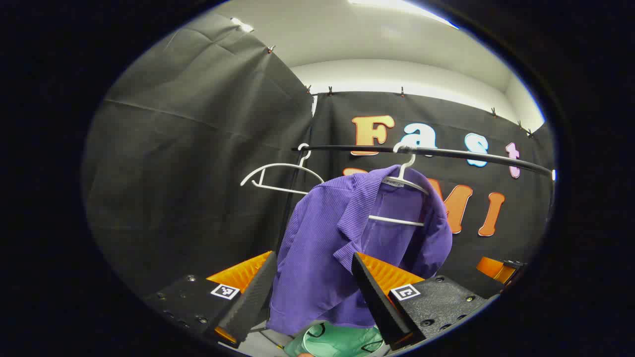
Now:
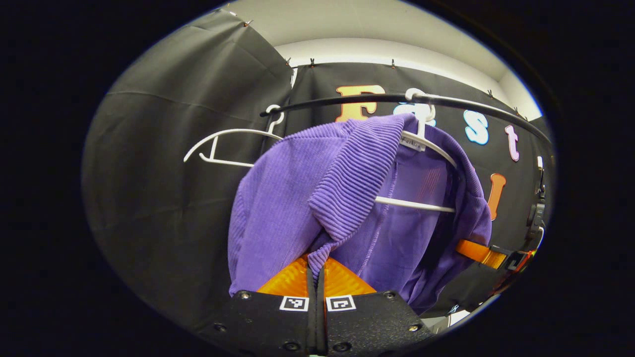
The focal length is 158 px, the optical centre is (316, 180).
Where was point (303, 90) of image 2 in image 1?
[323, 119]
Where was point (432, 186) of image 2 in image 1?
[410, 208]
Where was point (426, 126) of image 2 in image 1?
[406, 170]
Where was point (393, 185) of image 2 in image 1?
[380, 208]
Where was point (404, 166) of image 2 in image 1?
[388, 196]
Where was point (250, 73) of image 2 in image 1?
[278, 104]
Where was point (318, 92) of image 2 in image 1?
[336, 122]
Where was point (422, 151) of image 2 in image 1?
[402, 187]
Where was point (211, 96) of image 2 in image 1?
[248, 127]
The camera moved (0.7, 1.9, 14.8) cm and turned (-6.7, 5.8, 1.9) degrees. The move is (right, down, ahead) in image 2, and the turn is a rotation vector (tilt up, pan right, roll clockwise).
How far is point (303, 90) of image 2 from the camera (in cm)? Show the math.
In image 1: (323, 119)
Lens distortion: too large to triangulate
Depth ≈ 85.9 cm
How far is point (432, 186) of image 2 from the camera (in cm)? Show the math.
In image 1: (410, 208)
Lens distortion: too large to triangulate
Depth ≈ 19.1 cm
